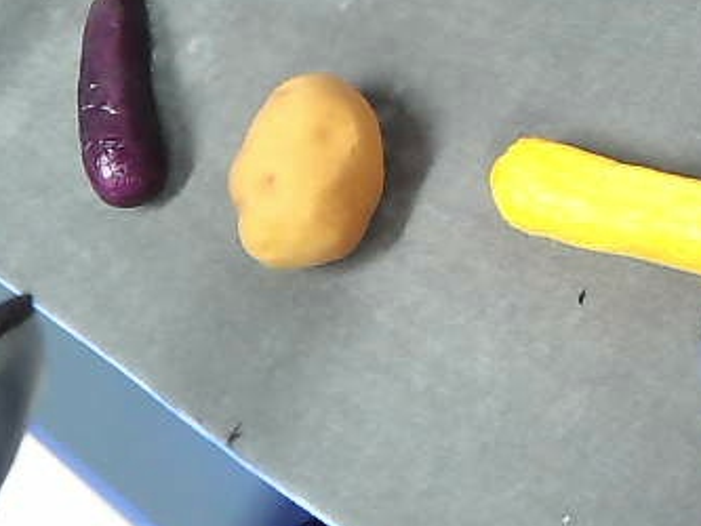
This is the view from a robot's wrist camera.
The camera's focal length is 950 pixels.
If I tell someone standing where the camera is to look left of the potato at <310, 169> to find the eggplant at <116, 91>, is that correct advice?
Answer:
yes
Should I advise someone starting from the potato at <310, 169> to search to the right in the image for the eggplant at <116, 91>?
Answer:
no
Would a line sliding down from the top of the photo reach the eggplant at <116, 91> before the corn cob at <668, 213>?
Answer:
yes
